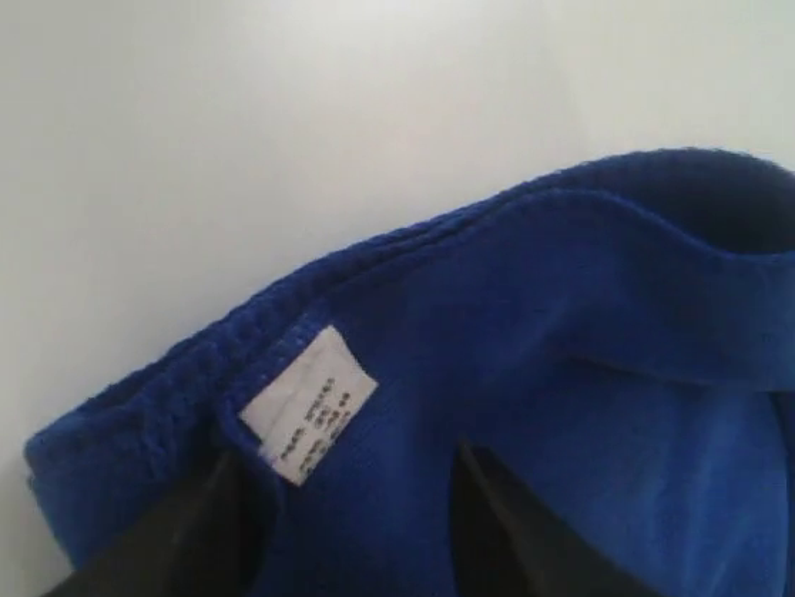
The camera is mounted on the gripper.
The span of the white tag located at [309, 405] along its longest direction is 27 millimeters.
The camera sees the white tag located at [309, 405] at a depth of 131 millimeters.
